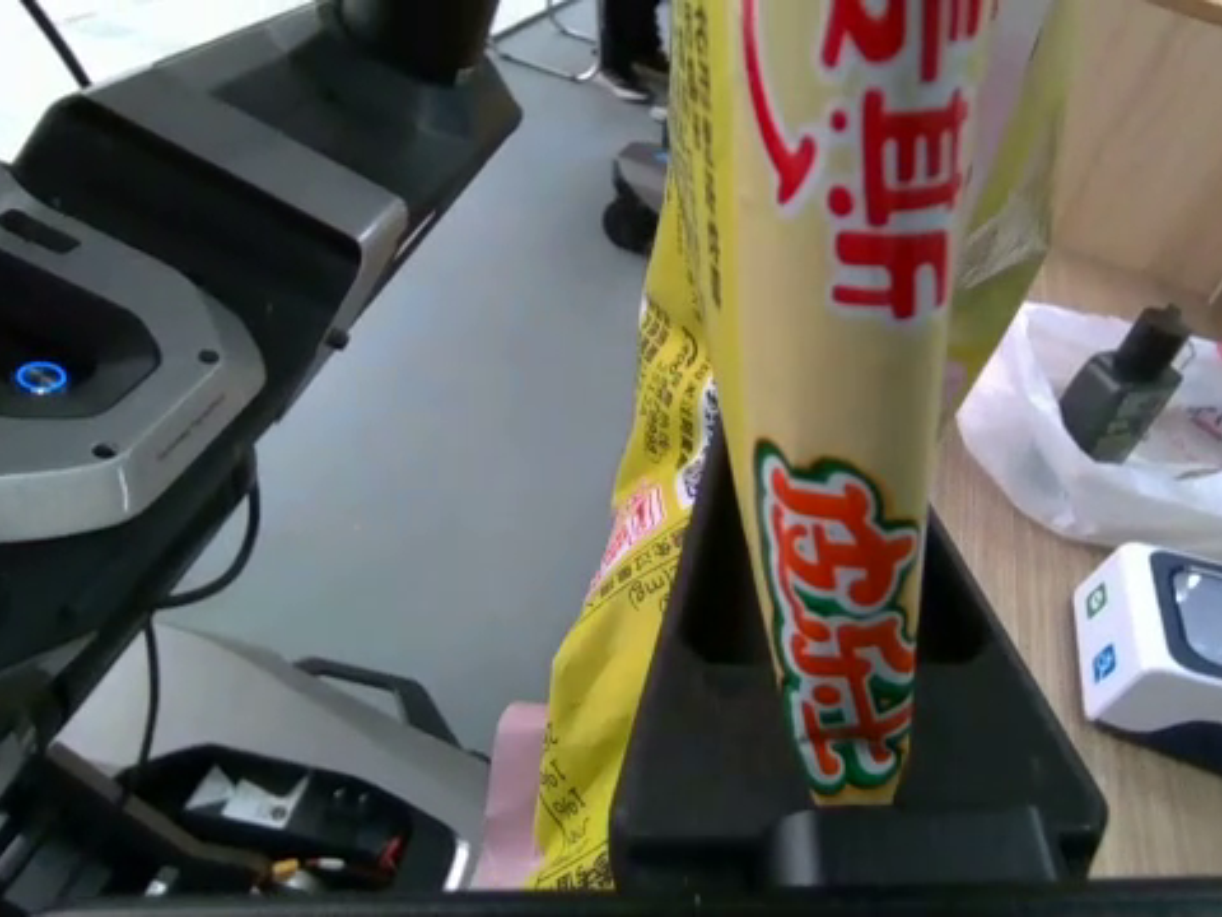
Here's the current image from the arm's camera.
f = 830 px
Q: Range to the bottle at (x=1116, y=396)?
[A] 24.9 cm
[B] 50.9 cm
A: [B] 50.9 cm
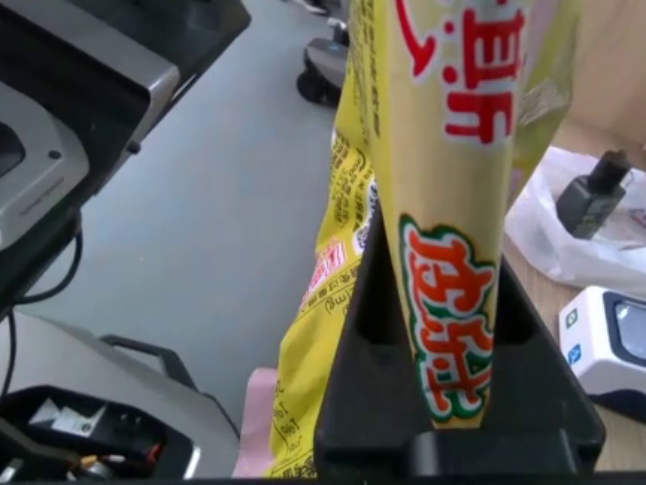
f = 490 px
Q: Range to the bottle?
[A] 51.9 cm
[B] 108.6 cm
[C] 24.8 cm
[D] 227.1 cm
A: [A] 51.9 cm
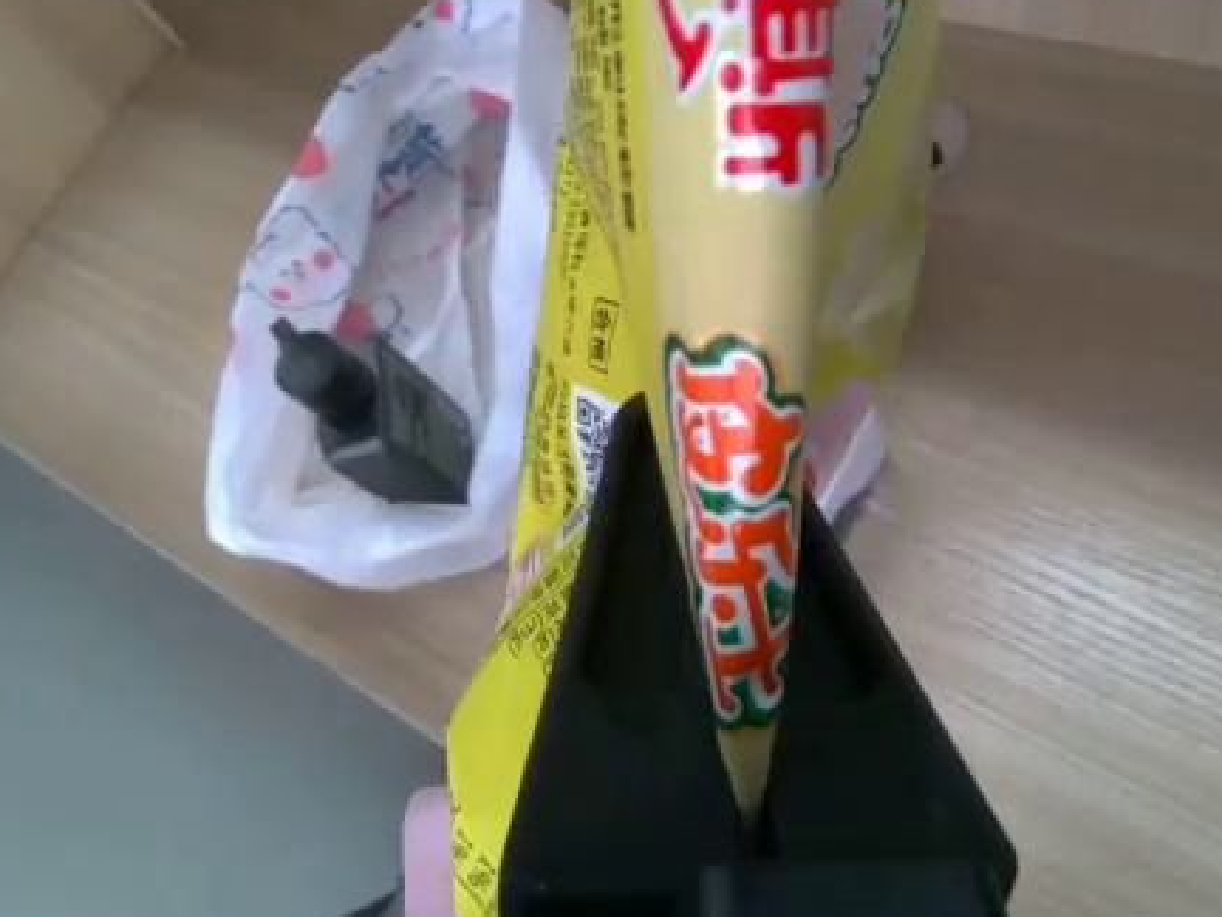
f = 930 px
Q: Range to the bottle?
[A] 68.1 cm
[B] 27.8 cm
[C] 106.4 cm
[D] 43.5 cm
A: [D] 43.5 cm
